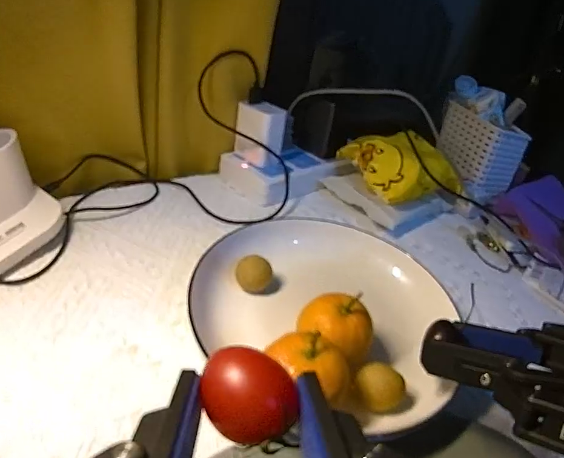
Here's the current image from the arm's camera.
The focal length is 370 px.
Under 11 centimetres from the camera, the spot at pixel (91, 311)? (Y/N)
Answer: N
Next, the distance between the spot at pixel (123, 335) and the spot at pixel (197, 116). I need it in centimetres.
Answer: 21.9
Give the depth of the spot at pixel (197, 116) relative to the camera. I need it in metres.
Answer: 0.335
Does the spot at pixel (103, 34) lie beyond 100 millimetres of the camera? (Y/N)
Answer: Y
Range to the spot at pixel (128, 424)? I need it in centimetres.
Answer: 15.4
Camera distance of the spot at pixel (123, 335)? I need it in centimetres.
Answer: 19.9
